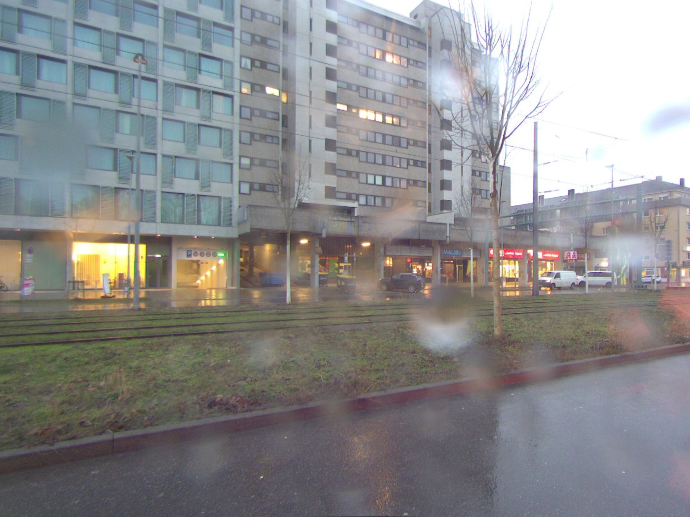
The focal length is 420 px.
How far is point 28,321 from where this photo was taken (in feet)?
33.2

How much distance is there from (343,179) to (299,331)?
47.7m

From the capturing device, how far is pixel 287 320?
33.3 feet

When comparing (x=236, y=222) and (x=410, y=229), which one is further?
(x=410, y=229)

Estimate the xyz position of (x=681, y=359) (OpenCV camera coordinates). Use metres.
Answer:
(5.59, 1.61, 6.67)

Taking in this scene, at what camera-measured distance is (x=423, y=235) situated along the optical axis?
145 ft

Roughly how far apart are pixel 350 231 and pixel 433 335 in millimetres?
32506

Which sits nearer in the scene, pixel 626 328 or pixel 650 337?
pixel 650 337

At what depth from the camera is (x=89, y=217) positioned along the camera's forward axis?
32.2 m

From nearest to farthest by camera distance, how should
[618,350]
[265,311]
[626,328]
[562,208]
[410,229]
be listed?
1. [618,350]
2. [626,328]
3. [265,311]
4. [562,208]
5. [410,229]

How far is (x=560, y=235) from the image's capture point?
54528 mm

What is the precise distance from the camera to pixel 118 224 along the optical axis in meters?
33.0

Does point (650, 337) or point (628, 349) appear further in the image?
point (650, 337)

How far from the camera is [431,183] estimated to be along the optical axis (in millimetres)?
60811

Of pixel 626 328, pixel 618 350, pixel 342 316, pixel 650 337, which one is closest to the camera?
pixel 618 350

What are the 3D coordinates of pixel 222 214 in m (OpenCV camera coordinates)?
(-10.17, -3.51, 36.38)

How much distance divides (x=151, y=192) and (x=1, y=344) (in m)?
29.5

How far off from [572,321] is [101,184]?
3326 centimetres

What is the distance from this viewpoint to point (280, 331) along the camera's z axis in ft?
27.7

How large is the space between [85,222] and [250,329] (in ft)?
95.1

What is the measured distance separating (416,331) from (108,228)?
101 ft

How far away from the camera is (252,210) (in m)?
34.5

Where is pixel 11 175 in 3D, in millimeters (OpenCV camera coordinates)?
(-22488, -5374, 30463)
